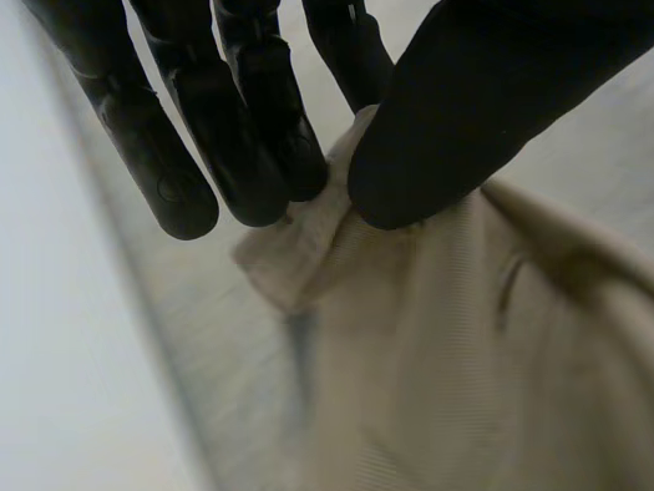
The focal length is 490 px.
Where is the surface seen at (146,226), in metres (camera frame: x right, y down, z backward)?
(-0.237, -0.026, -0.635)

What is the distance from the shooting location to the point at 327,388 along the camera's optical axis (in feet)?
1.70

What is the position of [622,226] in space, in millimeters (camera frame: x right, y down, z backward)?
(290, -19, -483)

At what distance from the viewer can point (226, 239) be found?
0.60 meters

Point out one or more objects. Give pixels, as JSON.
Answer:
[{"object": "shorts", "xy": [478, 388]}]

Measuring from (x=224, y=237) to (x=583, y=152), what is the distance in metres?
0.41

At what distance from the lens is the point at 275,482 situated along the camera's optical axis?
0.52 metres

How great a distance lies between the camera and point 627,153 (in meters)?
0.50

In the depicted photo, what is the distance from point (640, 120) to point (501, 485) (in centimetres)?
38.3

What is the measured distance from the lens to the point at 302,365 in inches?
21.11

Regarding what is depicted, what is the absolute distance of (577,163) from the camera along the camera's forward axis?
0.51 meters

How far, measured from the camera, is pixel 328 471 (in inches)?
19.51

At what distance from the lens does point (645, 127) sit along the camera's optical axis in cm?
49.7

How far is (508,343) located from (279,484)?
0.903 ft
